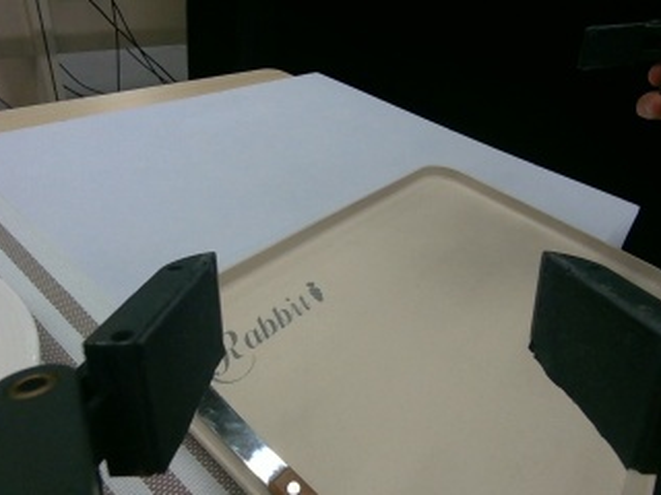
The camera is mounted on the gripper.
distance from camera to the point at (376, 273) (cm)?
34.5
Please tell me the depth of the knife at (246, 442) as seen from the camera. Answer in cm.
22.1
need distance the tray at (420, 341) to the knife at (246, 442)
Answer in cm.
13.1
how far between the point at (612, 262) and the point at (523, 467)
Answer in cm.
25.9
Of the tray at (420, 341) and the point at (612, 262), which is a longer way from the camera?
point at (612, 262)
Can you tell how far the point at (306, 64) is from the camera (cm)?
127.0
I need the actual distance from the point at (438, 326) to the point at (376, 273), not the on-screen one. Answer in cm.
6.3
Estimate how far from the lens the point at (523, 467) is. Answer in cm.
23.8
